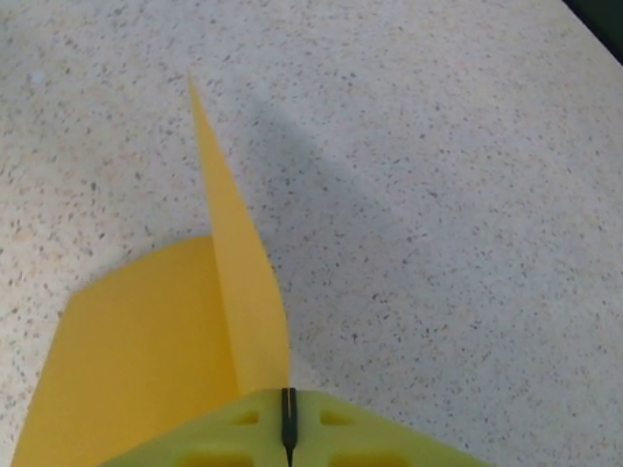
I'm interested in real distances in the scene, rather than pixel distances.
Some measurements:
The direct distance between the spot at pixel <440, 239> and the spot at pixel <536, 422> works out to 155 mm.
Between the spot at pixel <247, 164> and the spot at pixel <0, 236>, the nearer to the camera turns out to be the spot at pixel <0, 236>.
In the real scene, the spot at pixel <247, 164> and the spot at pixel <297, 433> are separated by 288 mm, point to point.
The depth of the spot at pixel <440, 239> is 407 mm.
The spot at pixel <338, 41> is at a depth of 404 mm.
